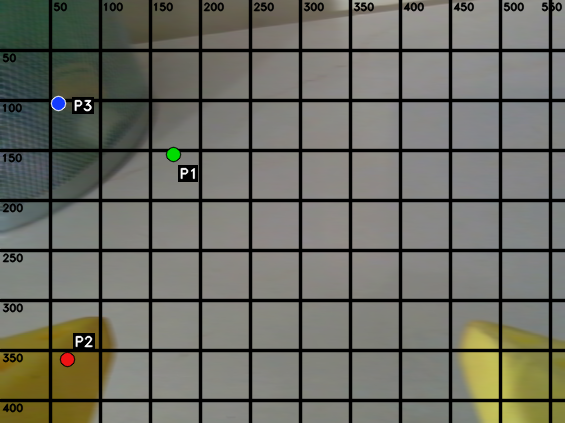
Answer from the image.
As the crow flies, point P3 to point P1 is 8.0 centimetres.
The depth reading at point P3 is 21.4 centimetres.
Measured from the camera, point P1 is 26.8 centimetres away.
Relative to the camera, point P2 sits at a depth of 7.7 centimetres.
